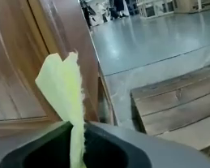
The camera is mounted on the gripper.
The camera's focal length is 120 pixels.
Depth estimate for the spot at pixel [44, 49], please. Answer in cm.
Roughly 11.4 centimeters from the viewpoint.
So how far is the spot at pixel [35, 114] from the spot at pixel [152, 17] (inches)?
~89.3 inches
